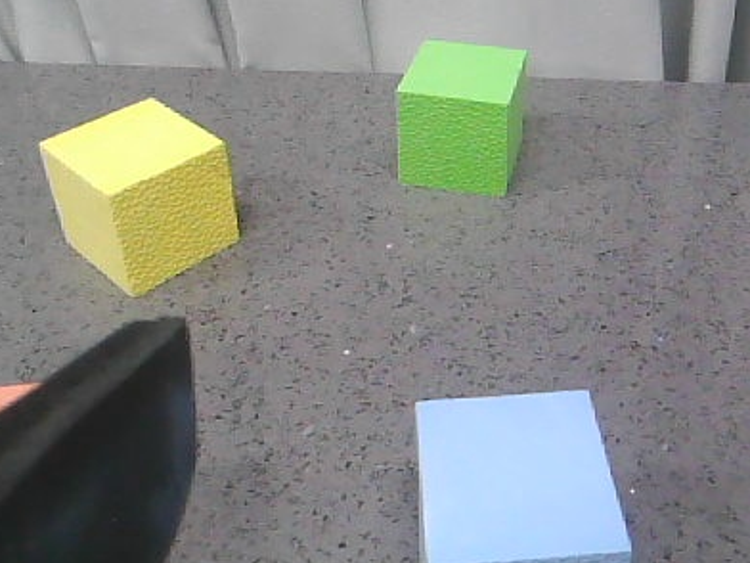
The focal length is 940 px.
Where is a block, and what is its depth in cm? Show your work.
Pixel: (525, 542)
Edges: (422, 531), (625, 523)
Size in pixels = sqrt((625 - 422)^2 + (531 - 523)^2) = 203 px
True size: about 6.0 cm
Depth = focal length * true size / size in pixels = 940 * 6.0 / 203 = 27.8 cm
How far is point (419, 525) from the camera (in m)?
0.320
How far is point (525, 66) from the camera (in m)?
0.523
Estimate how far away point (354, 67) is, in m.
0.631
